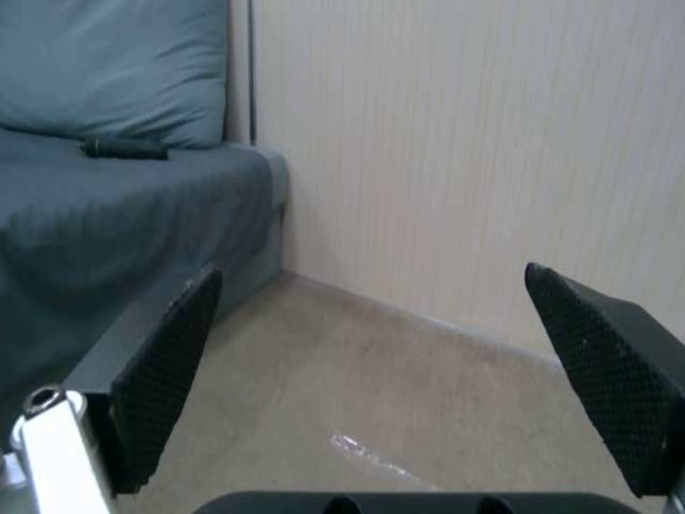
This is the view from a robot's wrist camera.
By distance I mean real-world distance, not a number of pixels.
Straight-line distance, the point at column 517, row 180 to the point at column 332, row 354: 51.4cm.
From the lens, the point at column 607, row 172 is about 70.0cm away.
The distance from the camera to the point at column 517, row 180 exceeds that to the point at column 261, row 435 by 18.4cm.
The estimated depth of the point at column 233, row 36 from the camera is 99.8cm.
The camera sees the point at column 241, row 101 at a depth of 104.1cm.
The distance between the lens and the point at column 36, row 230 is 46.8cm.
